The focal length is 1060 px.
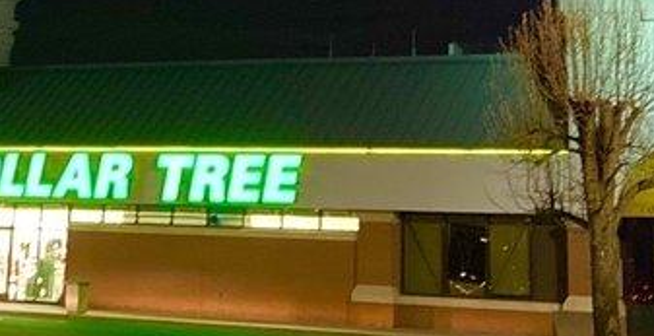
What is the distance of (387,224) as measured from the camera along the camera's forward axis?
31.6 meters

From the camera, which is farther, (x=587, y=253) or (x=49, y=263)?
(x=49, y=263)

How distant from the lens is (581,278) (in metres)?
29.1

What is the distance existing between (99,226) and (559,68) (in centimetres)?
1932

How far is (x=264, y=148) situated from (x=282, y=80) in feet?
11.5

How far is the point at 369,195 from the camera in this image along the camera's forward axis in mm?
31719

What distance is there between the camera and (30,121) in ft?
122

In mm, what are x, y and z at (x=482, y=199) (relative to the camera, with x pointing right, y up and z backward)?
(4454, -888, -30622)

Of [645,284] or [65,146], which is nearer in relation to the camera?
[645,284]

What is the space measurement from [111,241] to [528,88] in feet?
58.3

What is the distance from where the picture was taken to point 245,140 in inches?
1321

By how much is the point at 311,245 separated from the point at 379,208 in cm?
252

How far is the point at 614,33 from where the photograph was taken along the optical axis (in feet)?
78.5

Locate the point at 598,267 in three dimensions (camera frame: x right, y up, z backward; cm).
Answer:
(498, -181, -1960)

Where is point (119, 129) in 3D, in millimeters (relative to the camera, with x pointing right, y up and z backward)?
(-6968, 1303, -35640)

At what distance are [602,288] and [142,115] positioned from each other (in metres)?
20.4

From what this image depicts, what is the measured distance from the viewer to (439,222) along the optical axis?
1245 inches

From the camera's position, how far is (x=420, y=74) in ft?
111

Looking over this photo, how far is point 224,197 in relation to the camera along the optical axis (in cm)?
3311

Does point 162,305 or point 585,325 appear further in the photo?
point 162,305

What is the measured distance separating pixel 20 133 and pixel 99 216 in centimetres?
435
